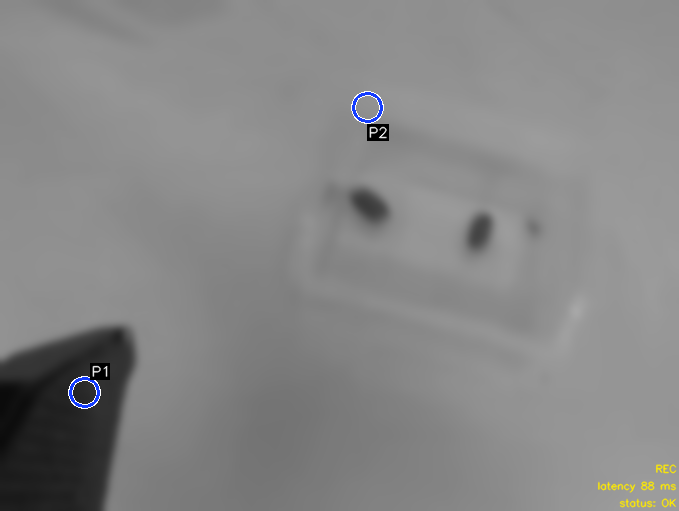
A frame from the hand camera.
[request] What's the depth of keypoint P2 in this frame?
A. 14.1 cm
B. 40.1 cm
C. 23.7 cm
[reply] B. 40.1 cm
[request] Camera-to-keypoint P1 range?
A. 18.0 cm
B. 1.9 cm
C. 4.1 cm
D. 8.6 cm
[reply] D. 8.6 cm
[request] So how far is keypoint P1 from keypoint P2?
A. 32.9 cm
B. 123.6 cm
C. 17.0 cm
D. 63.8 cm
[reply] A. 32.9 cm
